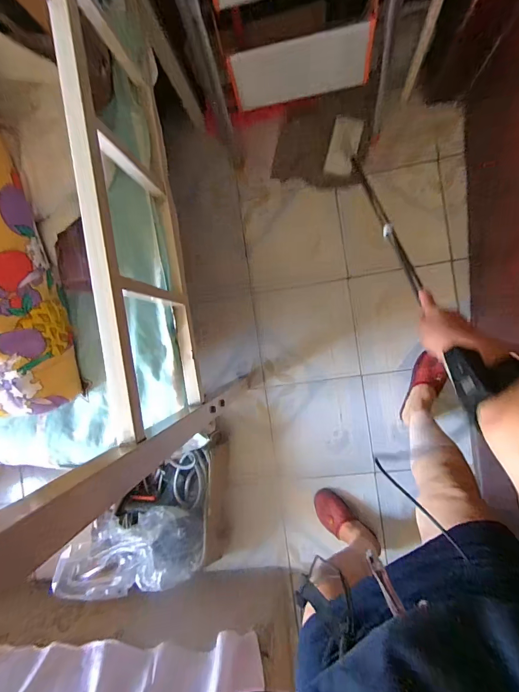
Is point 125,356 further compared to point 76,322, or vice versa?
point 76,322

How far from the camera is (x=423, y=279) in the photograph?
106.9 cm

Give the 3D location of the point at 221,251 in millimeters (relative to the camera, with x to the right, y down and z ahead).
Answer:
(-119, -293, 1108)

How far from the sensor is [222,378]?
43.73 inches

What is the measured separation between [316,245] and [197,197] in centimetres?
38.5

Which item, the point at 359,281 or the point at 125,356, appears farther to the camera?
the point at 359,281

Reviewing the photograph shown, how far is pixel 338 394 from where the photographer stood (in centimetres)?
108.1

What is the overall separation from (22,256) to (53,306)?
9.7cm

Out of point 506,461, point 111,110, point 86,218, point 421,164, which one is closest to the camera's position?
point 506,461

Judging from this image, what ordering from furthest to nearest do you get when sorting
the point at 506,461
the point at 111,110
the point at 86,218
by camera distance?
the point at 111,110 → the point at 86,218 → the point at 506,461

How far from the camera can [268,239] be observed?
1.11m

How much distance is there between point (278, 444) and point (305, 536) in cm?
28.7

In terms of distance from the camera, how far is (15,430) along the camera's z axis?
2.312 ft

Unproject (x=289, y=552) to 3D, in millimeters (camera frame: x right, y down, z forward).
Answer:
(91, 630, 1094)

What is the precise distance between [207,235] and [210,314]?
0.790 ft

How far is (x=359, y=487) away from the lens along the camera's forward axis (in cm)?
106.1

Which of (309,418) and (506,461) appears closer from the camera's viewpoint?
(506,461)

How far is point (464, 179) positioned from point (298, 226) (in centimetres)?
46.7

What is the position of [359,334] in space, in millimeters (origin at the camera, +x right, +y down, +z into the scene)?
(302, -34, 1086)

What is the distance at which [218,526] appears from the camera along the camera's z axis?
1.09 meters

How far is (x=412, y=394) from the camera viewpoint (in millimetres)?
1003

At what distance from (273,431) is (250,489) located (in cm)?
19.7

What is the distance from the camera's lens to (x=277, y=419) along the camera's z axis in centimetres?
110.6
